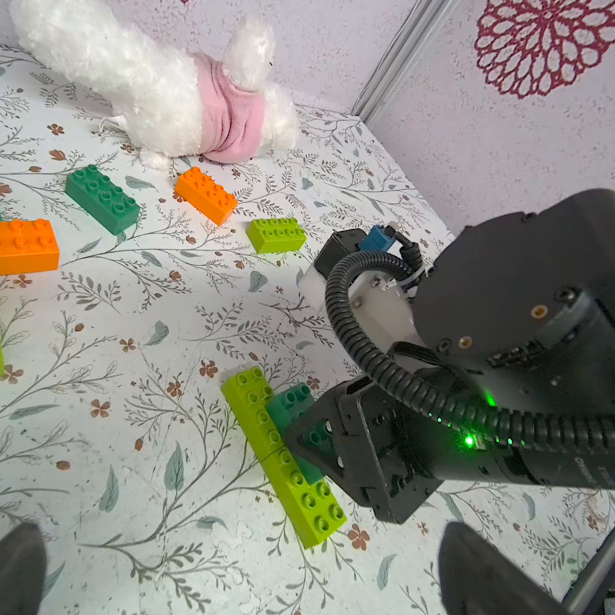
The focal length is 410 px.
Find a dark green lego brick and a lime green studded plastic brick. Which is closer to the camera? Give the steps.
Dark green lego brick: at (101, 198), depth ≈ 38.0 cm
Lime green studded plastic brick: at (274, 234), depth ≈ 46.2 cm
Depths: 38.0 < 46.2
Closer: dark green lego brick
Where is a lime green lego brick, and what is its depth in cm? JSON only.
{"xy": [311, 506], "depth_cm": 29.3}
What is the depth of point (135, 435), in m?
0.294
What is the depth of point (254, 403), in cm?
32.7
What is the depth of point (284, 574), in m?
0.283
